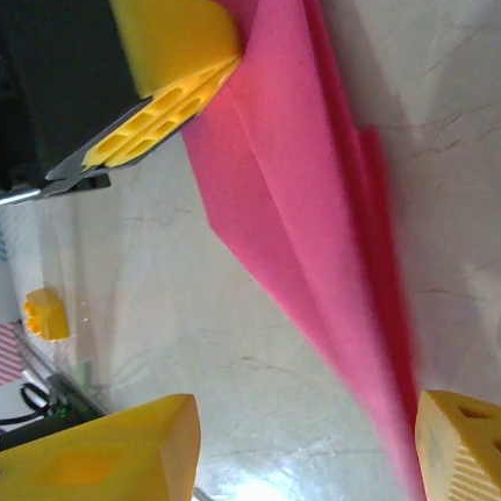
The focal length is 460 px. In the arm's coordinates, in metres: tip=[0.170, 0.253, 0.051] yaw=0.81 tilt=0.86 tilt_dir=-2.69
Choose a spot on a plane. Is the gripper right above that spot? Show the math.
Plane: pixel (305, 198)
Where the gripper would land: (422, 356)
Offset right in the picture ≈ -0.039 m
Offset up in the picture ≈ 0.041 m
Picture right, in the arm's axes = (cos(yaw), sin(yaw)) = (cos(0.81), sin(0.81)) = (0.689, 0.724)
Picture up, in the arm's axes = (-sin(yaw), cos(yaw)) = (-0.724, 0.689)
Move = offset right * picture right + offset up * picture up = -0.039 * (0.689, 0.724) + 0.041 * (-0.724, 0.689) = (-0.057, 0.000) m
Goal = tip + move = (0.170, 0.253) + (-0.057, 0.000) = (0.113, 0.253) m
Distance to move = sqrt((-0.057)^2 + 0.000^2) = 0.057 m
Lined up (within 0.02 m)? 0.057 >= 0.02, so no
